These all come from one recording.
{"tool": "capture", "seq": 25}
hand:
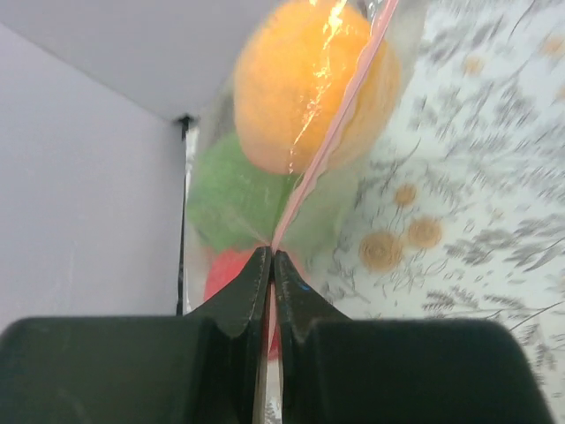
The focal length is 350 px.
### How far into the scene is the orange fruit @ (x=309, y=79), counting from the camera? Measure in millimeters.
Around 144mm.

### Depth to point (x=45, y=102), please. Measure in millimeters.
Around 390mm.

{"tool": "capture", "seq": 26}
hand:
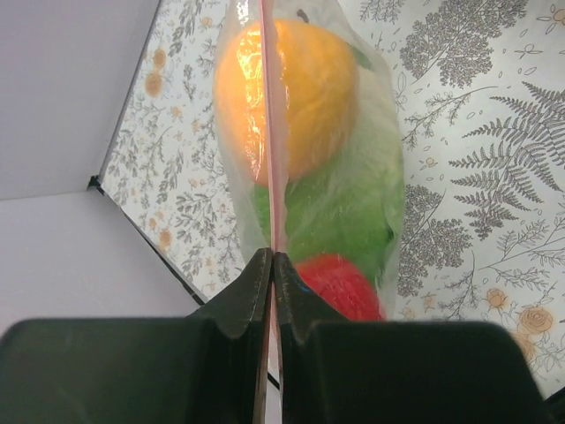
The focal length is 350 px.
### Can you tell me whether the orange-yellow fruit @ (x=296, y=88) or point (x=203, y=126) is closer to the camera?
The orange-yellow fruit @ (x=296, y=88).

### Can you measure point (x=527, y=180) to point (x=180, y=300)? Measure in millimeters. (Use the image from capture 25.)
Around 425mm.

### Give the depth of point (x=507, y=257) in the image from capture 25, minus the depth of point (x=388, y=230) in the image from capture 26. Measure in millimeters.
41mm.

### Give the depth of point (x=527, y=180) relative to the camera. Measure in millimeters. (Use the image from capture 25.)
Around 264mm.

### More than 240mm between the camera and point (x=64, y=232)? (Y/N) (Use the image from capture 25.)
Y.

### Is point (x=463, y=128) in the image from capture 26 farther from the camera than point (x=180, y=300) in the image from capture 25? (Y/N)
N.

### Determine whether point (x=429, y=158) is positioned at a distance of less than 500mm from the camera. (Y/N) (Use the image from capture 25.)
Y.

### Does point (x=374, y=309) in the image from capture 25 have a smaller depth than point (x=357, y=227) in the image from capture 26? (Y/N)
N.

